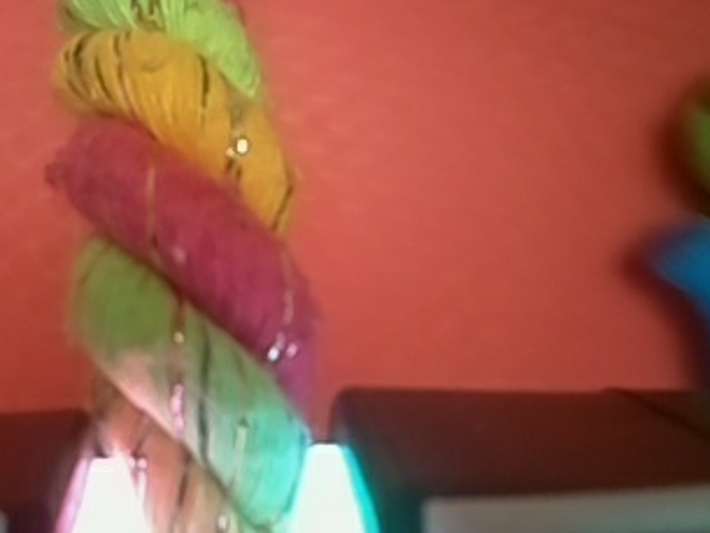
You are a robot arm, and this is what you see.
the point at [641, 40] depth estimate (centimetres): 21
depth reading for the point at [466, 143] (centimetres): 20
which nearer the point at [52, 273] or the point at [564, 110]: point at [52, 273]
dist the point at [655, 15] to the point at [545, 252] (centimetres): 7
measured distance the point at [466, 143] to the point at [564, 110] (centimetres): 3
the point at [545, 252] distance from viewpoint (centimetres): 21
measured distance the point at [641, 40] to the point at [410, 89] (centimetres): 6
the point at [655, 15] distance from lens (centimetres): 21
